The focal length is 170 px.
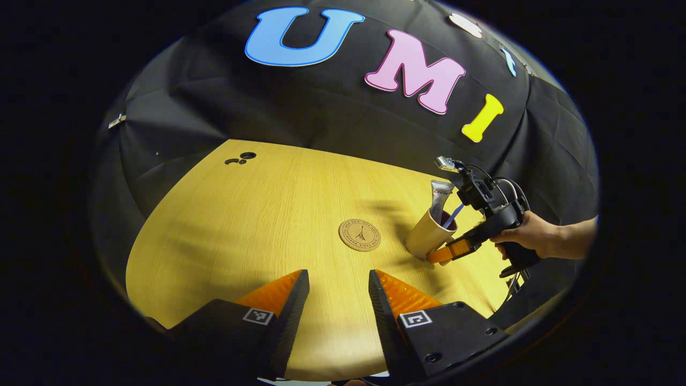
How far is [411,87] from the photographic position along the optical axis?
438 mm

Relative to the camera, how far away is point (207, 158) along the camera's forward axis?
0.41 metres

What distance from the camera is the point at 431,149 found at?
672mm

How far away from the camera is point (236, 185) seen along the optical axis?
36.3 centimetres

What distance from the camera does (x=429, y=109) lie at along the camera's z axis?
20.14 inches

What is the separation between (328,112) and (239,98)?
1.041 feet

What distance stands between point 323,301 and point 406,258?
0.663 feet

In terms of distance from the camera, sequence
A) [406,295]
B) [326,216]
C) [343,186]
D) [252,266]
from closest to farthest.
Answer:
[406,295], [252,266], [326,216], [343,186]

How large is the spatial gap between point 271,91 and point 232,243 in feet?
1.65

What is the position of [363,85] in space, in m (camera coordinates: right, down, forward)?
(0.069, -0.413, 0.433)

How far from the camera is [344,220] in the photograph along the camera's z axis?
1.249 feet

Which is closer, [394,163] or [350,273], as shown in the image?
[350,273]

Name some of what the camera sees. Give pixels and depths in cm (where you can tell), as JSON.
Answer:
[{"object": "wooden table", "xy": [257, 225], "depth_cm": 29.5}, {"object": "white toothpaste tube", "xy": [441, 197], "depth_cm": 31.5}, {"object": "round cork coaster", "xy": [359, 235], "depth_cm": 34.9}, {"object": "beige cup", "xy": [426, 236], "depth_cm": 31.8}, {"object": "blue toothbrush", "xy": [453, 214]}]

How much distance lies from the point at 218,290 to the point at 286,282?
0.17 m

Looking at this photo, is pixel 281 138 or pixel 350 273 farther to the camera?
pixel 281 138

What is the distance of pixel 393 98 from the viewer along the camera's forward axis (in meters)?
0.48

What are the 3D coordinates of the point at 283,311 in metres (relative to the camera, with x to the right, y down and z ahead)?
(-0.034, 0.074, 0.076)

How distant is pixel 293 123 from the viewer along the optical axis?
1.740 ft
